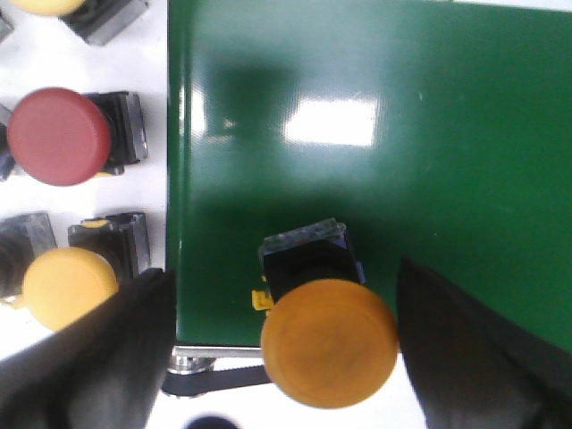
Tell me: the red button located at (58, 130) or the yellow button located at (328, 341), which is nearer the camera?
yellow button
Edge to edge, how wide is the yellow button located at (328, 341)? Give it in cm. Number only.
3.4
